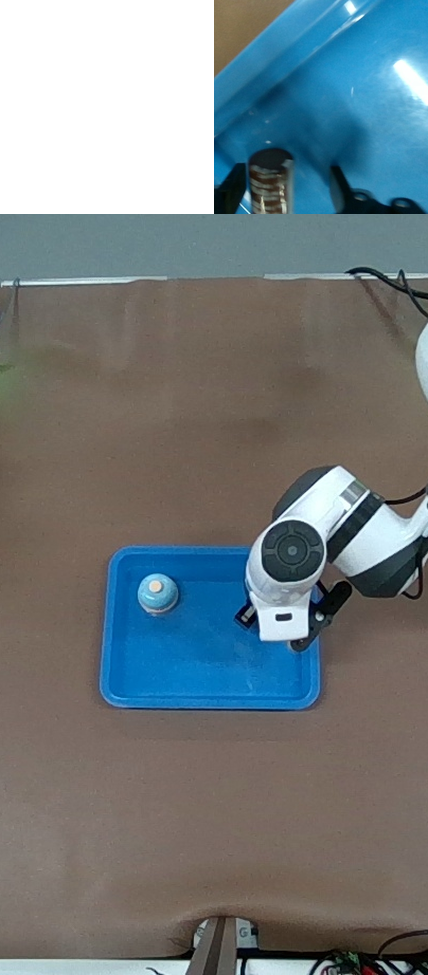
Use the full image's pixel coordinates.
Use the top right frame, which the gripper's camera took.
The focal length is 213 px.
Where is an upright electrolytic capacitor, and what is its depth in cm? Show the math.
Location: (271, 195)
Edges: (249, 189), (292, 189)
Span in pixels = 292 - 249 = 43 px
True span ≈ 2.7 cm
Distance = focal length · true span / span in pixels = 213 · 2.7 / 43 = 13.4 cm
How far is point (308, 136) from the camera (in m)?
0.144
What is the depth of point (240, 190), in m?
0.150
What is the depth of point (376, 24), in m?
0.117
